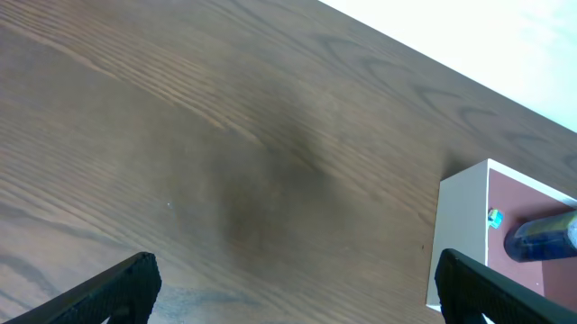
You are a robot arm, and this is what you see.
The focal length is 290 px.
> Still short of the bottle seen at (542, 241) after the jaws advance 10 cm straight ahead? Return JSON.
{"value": true}
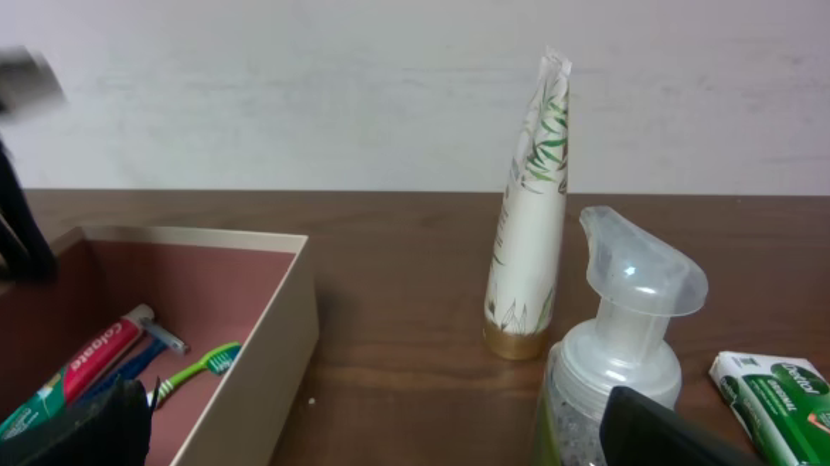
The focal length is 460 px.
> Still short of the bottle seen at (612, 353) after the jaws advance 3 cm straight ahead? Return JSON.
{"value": true}
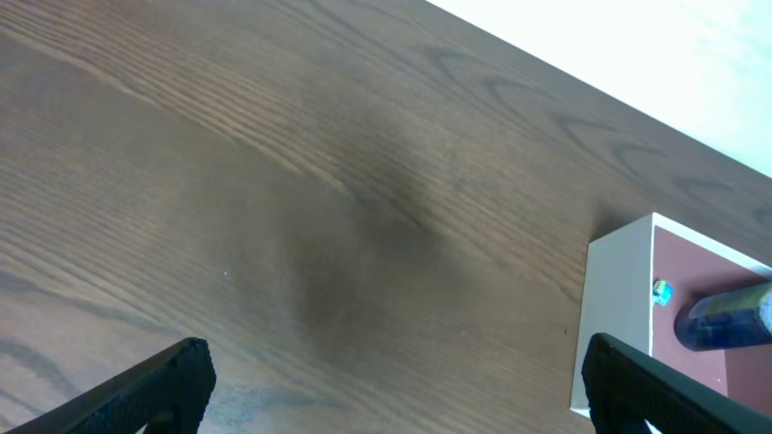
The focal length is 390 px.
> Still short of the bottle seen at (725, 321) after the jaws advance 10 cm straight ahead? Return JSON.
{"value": true}
